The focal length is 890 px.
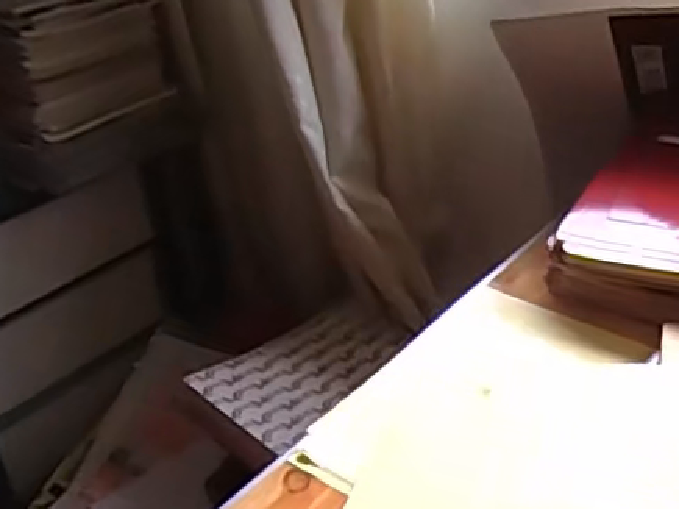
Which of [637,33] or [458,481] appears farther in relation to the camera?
[637,33]

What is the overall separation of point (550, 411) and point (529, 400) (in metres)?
0.018

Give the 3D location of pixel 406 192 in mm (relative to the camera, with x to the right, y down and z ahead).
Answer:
(82, -75, 1077)

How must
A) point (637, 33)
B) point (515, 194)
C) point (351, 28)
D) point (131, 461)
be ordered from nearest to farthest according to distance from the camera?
point (637, 33)
point (351, 28)
point (515, 194)
point (131, 461)

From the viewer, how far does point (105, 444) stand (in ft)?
4.052

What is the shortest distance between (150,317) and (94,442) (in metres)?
0.196

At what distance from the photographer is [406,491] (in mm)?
542

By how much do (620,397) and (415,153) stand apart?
54.4 cm

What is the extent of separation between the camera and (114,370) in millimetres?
1323

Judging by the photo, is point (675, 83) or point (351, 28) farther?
point (351, 28)

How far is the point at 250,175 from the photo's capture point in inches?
51.79

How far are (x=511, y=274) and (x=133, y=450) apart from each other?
2.288 ft

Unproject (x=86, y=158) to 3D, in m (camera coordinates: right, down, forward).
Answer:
(-0.318, -0.121, 1.154)

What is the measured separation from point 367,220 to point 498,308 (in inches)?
15.30

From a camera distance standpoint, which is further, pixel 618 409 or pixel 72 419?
pixel 72 419

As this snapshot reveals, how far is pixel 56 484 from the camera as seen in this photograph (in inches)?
47.58

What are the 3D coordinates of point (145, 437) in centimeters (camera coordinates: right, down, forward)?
(-26.5, 25.2, 124.1)

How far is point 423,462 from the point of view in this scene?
561 mm

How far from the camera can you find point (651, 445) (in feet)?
1.725

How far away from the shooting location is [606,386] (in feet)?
1.910

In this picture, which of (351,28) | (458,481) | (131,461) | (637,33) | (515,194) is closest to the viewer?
(458,481)

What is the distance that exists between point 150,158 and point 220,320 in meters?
0.285

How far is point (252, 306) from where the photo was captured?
54.40 inches
